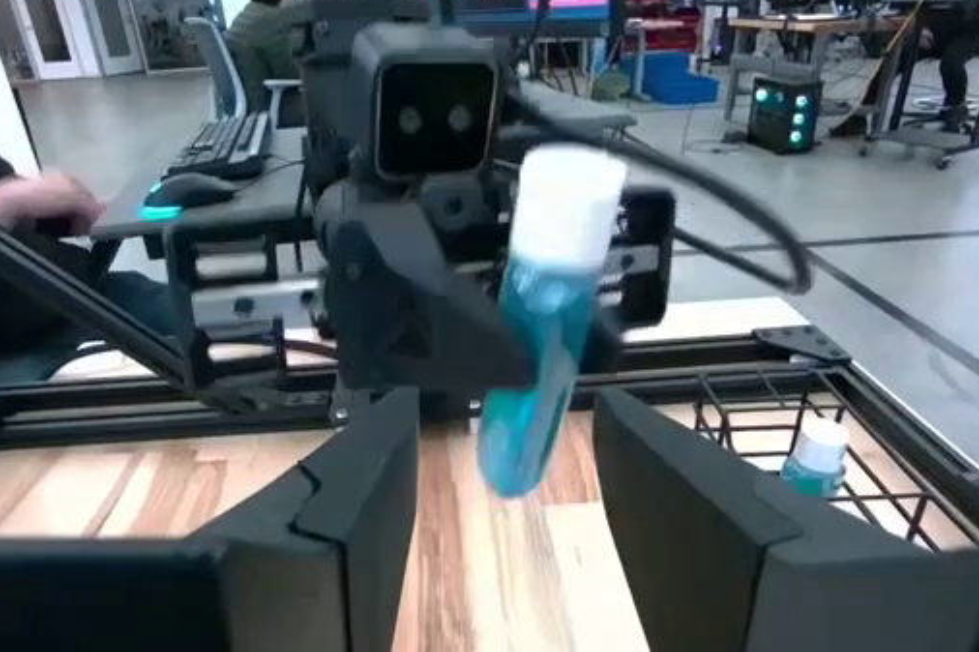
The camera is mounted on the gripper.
Input: Would the white-capped blue bottle at (573, 177) need a longer hook than the small bottle at (815, 469) to pull it in to the camera?
Output: no
Input: If the robot finishes with the white-capped blue bottle at (573, 177) and moves on to the small bottle at (815, 469), is its sideways motion in the image to the left or right?
Output: right
Input: Reading this image like a line of Arabic text, which would you reach first, the white-capped blue bottle at (573, 177) or the small bottle at (815, 469)?
Output: the small bottle
